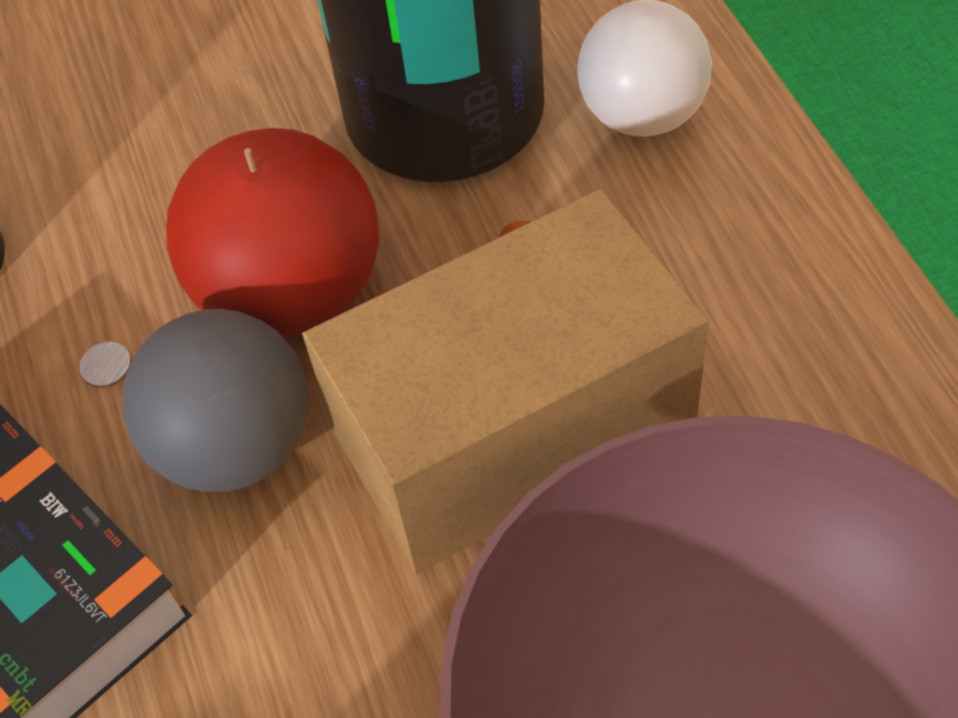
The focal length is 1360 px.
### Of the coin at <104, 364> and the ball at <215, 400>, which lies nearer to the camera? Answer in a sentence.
Comparing the coin at <104, 364> and the ball at <215, 400>, the smaller distance from the camera belongs to the ball.

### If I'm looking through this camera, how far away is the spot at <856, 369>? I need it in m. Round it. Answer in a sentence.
Along the camera's viewing axis, the spot at <856, 369> is 0.52 m out.

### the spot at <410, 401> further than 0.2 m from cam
Yes.

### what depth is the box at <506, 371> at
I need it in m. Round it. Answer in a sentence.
The box at <506, 371> appears at a camera distance of 0.45 m.

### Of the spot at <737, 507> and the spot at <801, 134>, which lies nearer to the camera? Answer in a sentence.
Of the two, the spot at <737, 507> and the spot at <801, 134>, the one nearest the camera is the spot at <737, 507>.

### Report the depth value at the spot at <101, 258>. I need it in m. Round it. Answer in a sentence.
From the lens, the spot at <101, 258> is about 0.58 m away.

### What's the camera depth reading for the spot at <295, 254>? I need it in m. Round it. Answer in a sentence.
The camera sees the spot at <295, 254> at a depth of 0.49 m.

